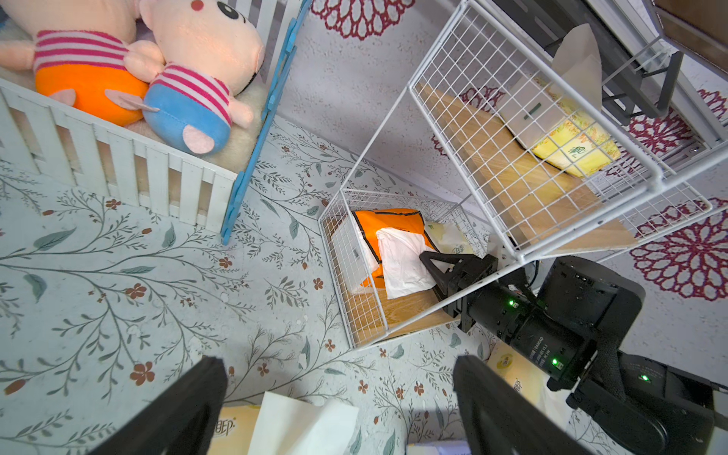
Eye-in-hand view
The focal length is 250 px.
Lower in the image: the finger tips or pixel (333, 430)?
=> pixel (333, 430)
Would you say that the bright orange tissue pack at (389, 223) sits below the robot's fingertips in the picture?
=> no
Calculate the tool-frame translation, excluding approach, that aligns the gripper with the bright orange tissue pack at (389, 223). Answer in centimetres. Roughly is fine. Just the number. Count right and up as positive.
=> [7, -8]
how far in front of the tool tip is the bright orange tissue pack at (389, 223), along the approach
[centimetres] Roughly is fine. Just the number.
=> 28
